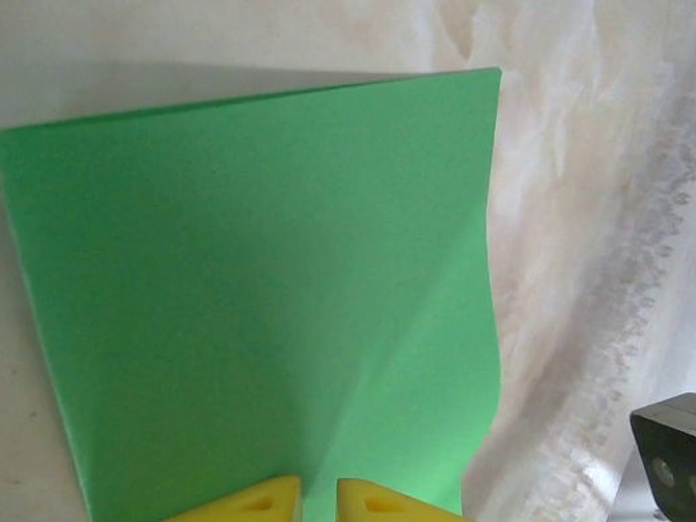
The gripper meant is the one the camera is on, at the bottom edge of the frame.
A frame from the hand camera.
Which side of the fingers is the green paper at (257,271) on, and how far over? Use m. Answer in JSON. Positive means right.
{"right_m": -0.009}
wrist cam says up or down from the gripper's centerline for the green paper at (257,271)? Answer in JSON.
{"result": "up"}
